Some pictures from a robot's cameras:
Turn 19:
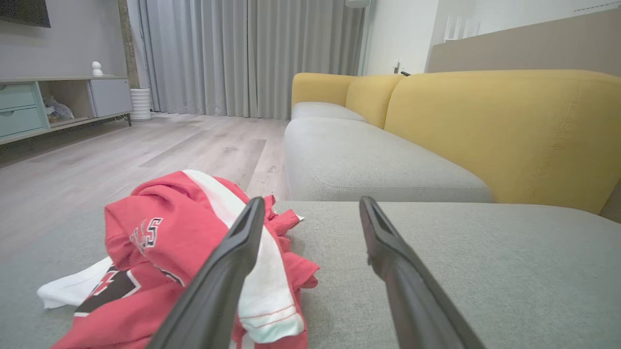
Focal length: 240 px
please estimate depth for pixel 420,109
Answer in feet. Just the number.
3.9
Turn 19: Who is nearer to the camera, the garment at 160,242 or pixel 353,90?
garment at 160,242
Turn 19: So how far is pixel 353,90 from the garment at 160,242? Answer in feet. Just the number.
8.2
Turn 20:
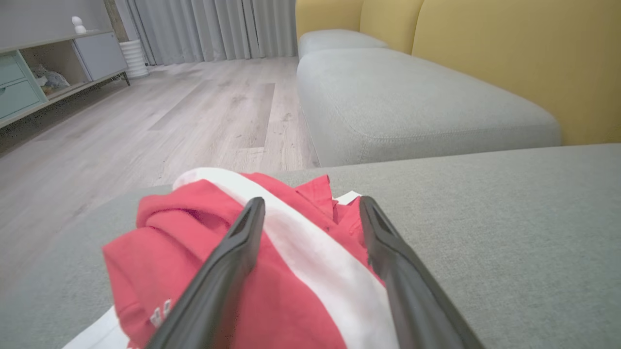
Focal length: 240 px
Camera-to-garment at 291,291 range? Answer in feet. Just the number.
0.3
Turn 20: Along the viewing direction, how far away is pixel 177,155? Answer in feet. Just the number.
3.7
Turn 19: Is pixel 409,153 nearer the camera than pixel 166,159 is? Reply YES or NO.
YES.
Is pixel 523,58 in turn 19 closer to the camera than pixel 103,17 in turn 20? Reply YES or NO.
YES.
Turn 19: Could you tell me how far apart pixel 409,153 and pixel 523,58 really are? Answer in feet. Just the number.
2.4
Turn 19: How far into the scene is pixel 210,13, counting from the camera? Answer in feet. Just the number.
9.7
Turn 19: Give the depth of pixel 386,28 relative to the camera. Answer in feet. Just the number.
7.9
